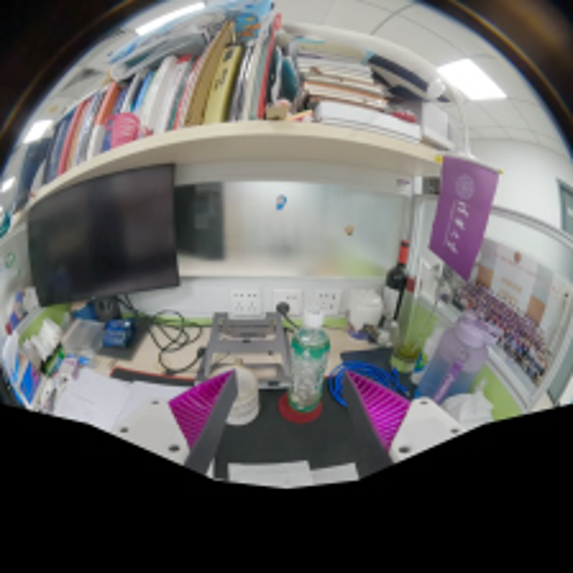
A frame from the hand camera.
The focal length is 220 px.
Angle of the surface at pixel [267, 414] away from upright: 90°
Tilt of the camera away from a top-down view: 66°
